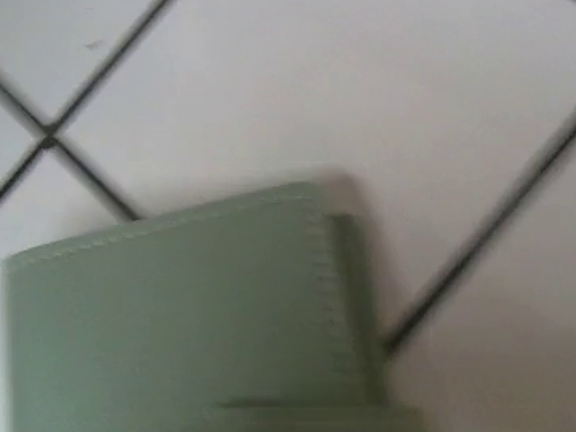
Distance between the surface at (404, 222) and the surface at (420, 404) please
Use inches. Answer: ~1.5 in.
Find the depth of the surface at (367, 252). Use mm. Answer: ~131 mm.
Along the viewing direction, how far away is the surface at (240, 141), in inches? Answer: ~5.8 in.
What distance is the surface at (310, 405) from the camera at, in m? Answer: ~0.116 m.
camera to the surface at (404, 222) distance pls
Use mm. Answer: ~130 mm.
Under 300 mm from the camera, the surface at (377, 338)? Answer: Yep.
